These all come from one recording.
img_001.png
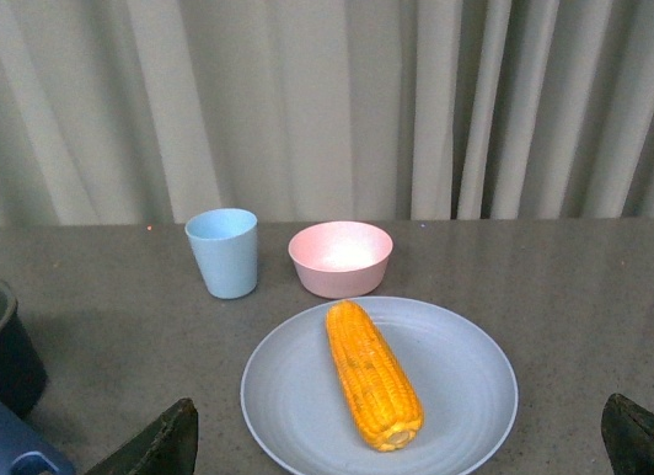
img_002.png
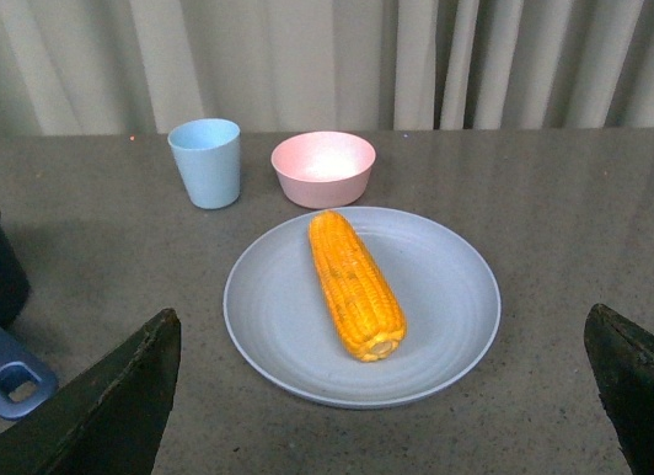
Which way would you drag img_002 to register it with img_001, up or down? down
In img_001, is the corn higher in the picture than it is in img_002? no
